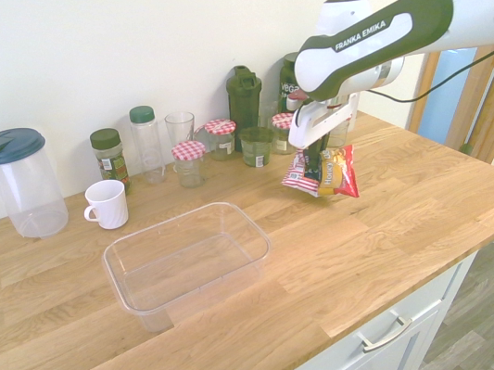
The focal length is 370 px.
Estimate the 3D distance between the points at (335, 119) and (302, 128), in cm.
11.6
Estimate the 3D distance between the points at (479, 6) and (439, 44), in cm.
4.8
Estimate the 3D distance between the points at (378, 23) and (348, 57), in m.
0.058
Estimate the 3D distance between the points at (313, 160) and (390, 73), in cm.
26.7
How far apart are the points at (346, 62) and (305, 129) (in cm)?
19.4
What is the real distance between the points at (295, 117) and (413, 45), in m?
0.271
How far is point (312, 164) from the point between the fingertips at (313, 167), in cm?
1.8
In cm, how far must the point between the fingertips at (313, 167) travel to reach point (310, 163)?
1.9
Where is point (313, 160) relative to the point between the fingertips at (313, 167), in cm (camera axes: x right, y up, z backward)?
-0.7, 1.2, 2.6
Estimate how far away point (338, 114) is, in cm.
76.1
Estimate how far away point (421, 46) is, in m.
0.422
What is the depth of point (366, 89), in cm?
58.8
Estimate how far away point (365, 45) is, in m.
0.468
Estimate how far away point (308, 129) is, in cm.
69.3
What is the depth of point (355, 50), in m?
0.483
